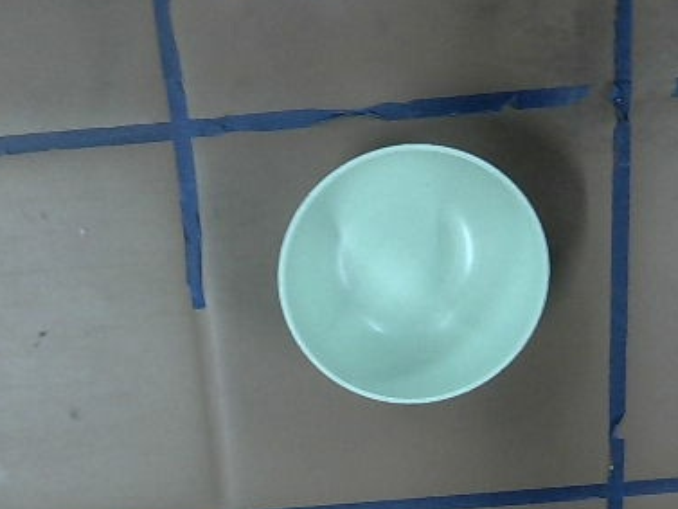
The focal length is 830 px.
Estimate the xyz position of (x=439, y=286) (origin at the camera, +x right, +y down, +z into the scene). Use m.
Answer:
(0.054, 0.017, 0.444)

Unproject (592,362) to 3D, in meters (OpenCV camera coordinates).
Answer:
(0.142, 0.061, 0.464)

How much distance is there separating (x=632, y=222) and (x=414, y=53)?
0.146 m

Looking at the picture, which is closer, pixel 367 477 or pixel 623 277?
pixel 623 277

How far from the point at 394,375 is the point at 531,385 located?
0.088 meters

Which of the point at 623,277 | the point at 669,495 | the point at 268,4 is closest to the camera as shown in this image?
the point at 268,4

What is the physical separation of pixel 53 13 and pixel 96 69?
0.034 m

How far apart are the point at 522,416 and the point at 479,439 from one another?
28 mm

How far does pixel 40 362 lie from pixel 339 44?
0.802ft

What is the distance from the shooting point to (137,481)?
1.620 feet

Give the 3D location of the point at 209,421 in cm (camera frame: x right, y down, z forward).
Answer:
(-7.5, 9.7, 48.1)

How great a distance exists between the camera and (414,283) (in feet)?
1.443

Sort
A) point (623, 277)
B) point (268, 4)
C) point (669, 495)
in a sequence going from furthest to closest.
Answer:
point (669, 495), point (623, 277), point (268, 4)

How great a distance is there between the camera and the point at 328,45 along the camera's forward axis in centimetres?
42.0

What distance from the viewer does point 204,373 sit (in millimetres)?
473

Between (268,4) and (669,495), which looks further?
(669,495)

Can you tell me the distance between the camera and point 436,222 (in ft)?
1.429

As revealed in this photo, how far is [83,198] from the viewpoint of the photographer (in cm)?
44.7

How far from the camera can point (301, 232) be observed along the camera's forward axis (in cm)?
44.1

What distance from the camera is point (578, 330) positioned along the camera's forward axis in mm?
459

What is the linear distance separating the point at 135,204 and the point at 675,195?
0.937 ft

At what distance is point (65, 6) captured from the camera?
419 millimetres
